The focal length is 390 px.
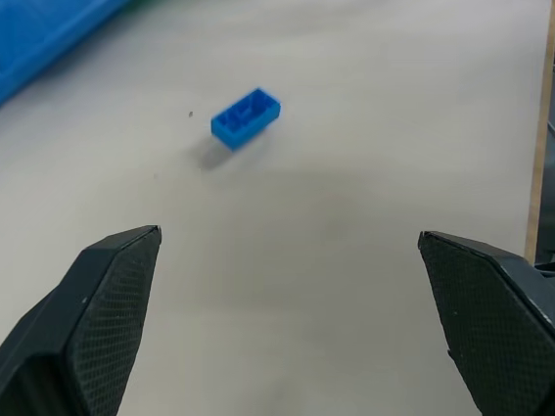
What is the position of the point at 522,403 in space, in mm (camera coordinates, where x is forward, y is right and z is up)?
(63, 40, -32)

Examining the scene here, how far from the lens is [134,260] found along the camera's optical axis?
3.15 inches

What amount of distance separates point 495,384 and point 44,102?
0.254 m

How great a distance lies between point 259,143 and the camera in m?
0.209

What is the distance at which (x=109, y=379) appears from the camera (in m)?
0.066

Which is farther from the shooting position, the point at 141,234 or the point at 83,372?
the point at 141,234

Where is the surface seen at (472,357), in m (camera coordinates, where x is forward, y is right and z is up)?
(0.077, 0.039, -0.030)

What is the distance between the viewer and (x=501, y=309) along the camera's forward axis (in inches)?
2.71

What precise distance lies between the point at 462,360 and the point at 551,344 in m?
0.025

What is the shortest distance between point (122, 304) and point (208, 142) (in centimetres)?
14.3

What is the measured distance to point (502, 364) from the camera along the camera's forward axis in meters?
0.068

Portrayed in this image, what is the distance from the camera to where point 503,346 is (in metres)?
0.068

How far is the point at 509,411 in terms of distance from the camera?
0.216 ft

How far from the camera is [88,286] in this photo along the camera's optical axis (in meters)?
0.064

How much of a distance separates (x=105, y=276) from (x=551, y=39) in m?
0.323

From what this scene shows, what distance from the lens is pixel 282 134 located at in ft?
0.697

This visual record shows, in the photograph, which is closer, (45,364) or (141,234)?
(45,364)

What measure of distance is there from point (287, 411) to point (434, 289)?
63 millimetres

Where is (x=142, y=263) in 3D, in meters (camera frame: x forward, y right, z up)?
(0.085, -0.030, -0.013)

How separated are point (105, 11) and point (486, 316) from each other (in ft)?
0.815
